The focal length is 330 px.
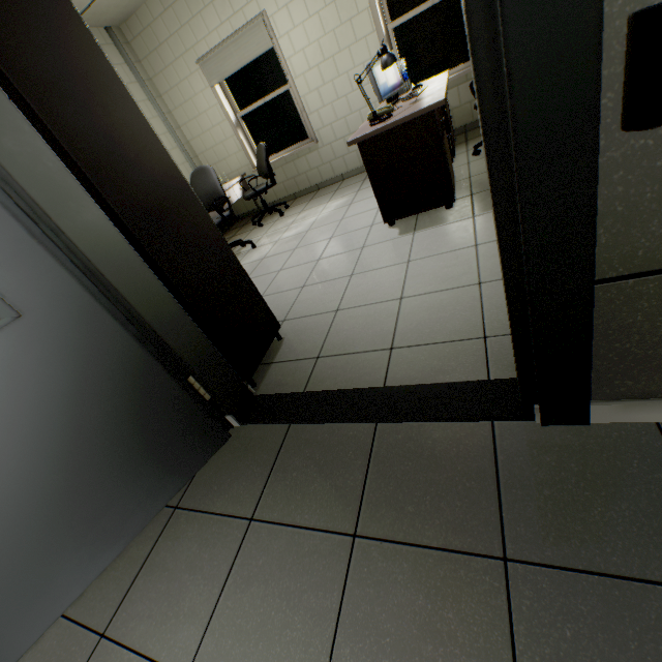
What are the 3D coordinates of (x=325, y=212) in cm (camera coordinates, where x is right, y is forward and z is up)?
(-8, 471, 169)

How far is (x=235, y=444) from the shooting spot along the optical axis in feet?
6.12

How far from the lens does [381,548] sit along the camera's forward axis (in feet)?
3.81

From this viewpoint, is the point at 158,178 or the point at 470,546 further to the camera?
the point at 158,178

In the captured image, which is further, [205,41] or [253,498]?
[205,41]

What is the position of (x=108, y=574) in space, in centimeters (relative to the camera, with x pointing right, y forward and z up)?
(-104, 155, -114)

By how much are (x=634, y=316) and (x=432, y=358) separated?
2.97 feet

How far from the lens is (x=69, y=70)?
1.42m

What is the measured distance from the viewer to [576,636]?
83 cm

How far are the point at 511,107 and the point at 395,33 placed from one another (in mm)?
5237

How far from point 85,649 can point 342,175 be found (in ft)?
19.9

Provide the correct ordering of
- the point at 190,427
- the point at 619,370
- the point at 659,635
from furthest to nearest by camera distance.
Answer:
the point at 190,427
the point at 619,370
the point at 659,635

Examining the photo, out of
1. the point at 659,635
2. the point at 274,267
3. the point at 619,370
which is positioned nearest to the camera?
the point at 659,635

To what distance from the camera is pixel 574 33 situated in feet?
1.90

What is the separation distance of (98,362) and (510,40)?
166cm

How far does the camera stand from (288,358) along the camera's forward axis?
230 cm

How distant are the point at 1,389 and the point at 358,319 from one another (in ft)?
5.91

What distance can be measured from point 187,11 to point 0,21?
508 centimetres

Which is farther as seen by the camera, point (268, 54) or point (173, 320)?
point (268, 54)

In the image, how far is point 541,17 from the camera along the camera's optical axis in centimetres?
58

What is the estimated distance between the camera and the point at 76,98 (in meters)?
1.42

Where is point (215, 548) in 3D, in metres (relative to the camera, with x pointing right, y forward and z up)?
(-0.50, 1.42, -0.94)

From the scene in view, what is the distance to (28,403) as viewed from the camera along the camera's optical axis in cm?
126
